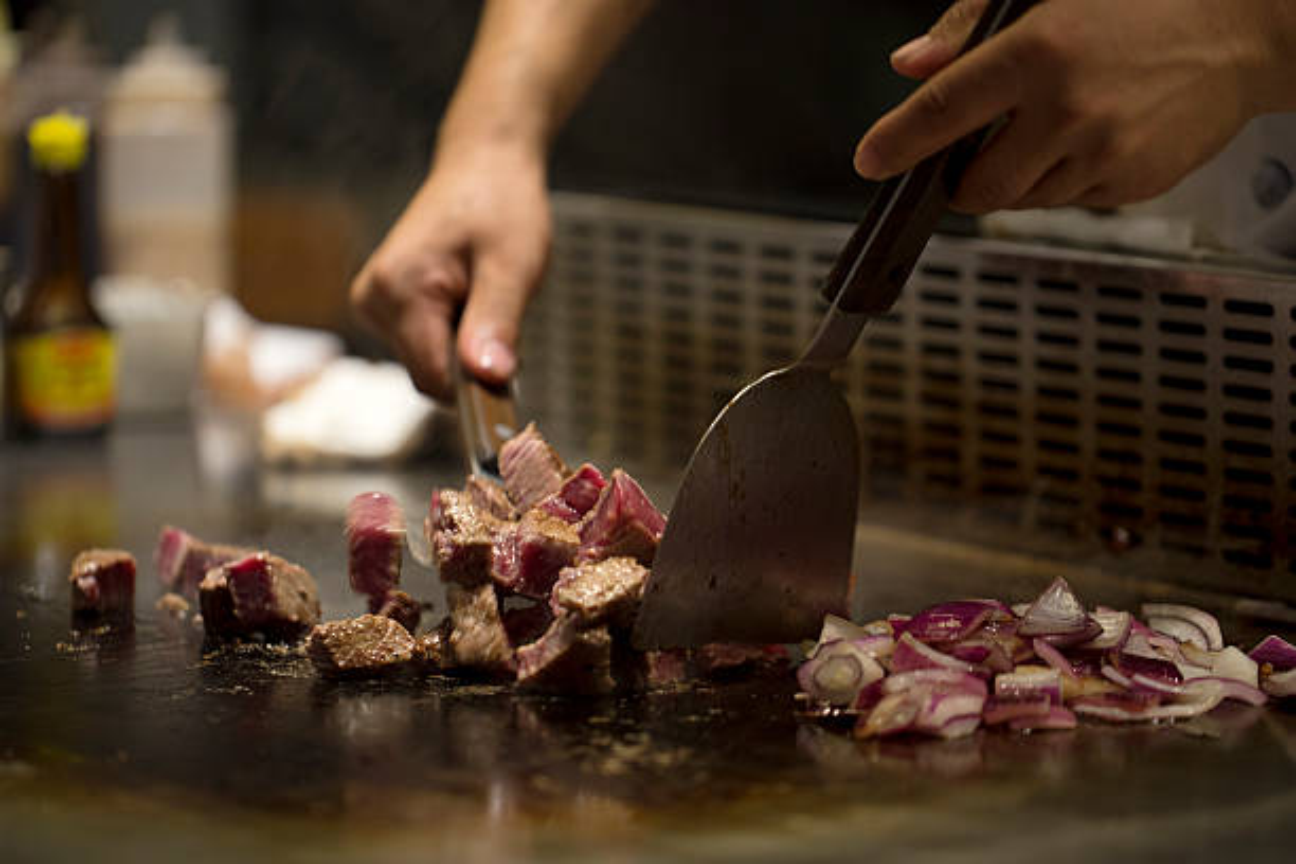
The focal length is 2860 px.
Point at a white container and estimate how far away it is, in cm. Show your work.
Position in the image: (168, 166)
Endpoints: (164, 18), (172, 278)
Size in the image = √((172 − 164)² + (278 − 18)²) = 260 px
Actual size ≈ 16.0 cm
Depth = focal length × actual size / size in the image = 2860 × 16.0 / 260 = 176.0 cm
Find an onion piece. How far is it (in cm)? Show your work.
Position in the image: (839, 672)
Endpoints: (799, 682), (879, 663)
Size in the image = √((879 − 799)² + (682 − 663)²) = 82 px
Actual size ≈ 3.0 cm
Depth = focal length × actual size / size in the image = 2860 × 3.0 / 82 = 104.6 cm
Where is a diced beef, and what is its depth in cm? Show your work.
Position in the image: (259, 598)
Endpoints: (200, 598), (318, 600)
Size in the image = √((318 − 200)² + (600 − 598)²) = 118 px
Actual size ≈ 4.6 cm
Depth = focal length × actual size / size in the image = 2860 × 4.6 / 118 = 111.5 cm
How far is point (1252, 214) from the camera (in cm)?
118.9
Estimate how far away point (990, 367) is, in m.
1.290
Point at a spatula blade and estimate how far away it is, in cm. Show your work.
Position in the image: (759, 522)
Endpoints: (699, 644), (826, 375)
Size in the image = √((826 − 699)² + (644 − 375)²) = 297 px
Actual size ≈ 11.0 cm
Depth = focal length × actual size / size in the image = 2860 × 11.0 / 297 = 105.9 cm
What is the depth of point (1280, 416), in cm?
117.2
